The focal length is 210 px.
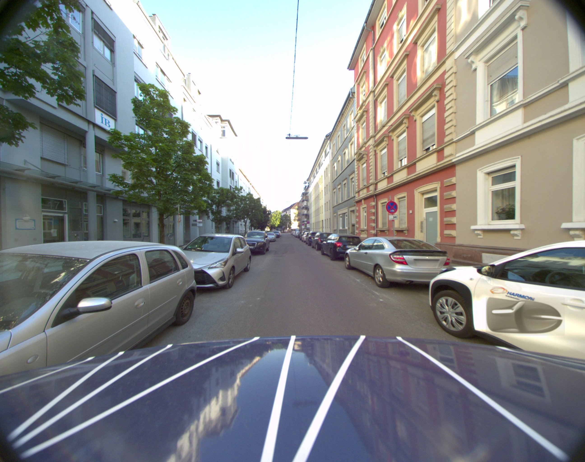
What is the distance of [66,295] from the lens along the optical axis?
6.02ft

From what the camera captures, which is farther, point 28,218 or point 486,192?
point 28,218

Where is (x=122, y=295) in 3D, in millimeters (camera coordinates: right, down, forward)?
(-2030, 736, 2438)

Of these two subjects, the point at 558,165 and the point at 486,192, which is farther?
the point at 486,192

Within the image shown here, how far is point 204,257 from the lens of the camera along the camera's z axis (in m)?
5.78

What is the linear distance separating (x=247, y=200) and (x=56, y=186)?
23.4 m

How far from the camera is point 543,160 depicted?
213 inches

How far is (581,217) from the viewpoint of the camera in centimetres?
474

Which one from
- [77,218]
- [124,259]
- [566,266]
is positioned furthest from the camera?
[77,218]

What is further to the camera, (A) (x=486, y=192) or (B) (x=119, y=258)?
(A) (x=486, y=192)

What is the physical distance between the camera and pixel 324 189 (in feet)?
117

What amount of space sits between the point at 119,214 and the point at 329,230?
2512 centimetres

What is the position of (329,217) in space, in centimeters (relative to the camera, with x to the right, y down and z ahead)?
(555, -238, 3175)

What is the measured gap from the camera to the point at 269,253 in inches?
622

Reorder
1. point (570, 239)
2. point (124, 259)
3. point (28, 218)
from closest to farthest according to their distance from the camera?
point (124, 259)
point (570, 239)
point (28, 218)

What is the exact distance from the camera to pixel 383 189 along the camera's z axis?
14.1m

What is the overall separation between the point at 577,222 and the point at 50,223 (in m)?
17.5

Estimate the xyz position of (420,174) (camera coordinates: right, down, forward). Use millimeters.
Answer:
(6286, -2924, 10161)

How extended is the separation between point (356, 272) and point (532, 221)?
5.22 metres

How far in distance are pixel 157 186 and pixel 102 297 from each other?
6.83 meters

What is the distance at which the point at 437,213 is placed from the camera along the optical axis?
31.3ft

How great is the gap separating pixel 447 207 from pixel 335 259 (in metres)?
5.27

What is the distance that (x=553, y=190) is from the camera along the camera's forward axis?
5220 millimetres
